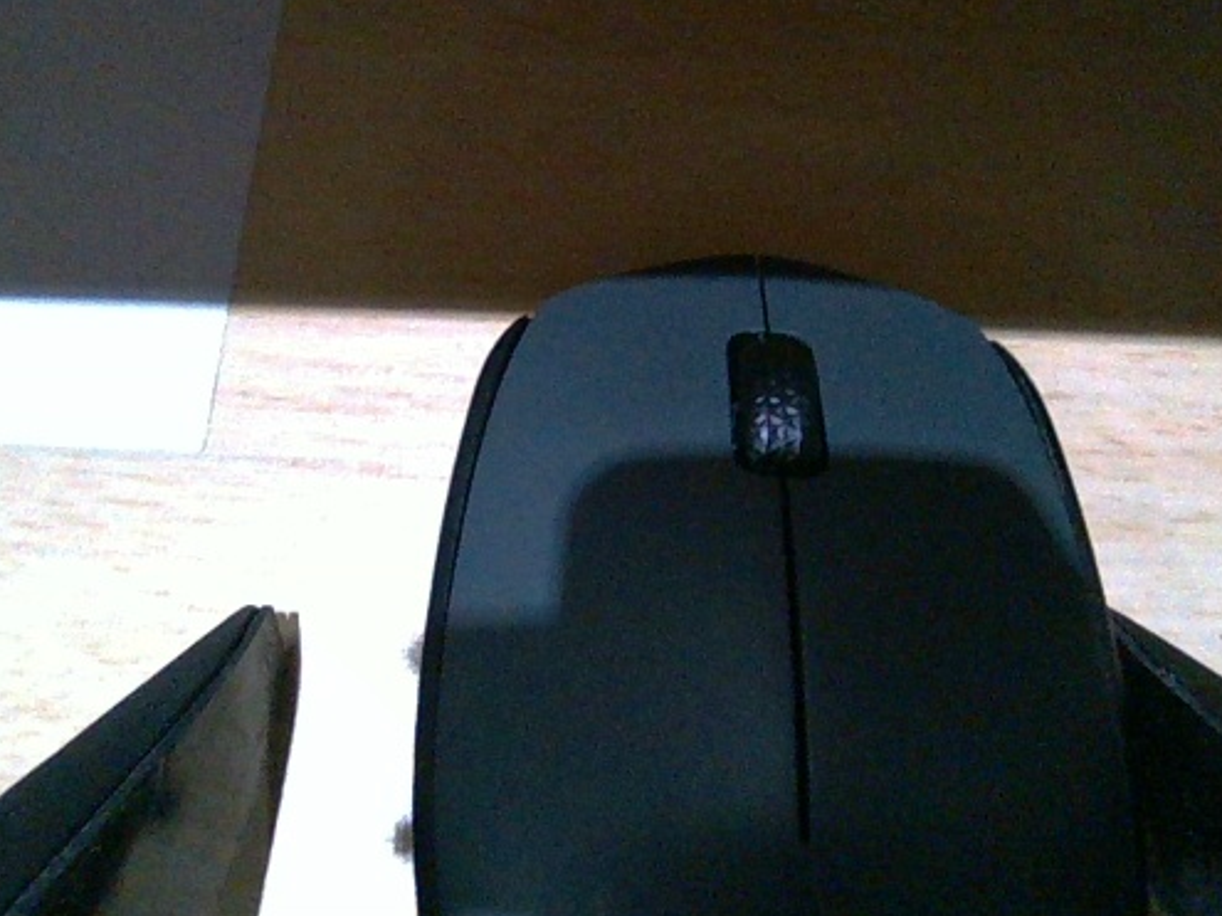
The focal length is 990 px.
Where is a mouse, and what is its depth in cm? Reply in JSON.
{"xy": [783, 754], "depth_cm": 7.4}
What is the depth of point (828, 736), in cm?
7.4
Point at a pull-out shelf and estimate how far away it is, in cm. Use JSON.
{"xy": [8, 559], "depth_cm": 10.7}
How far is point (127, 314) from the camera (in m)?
0.116
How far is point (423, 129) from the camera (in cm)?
12.3
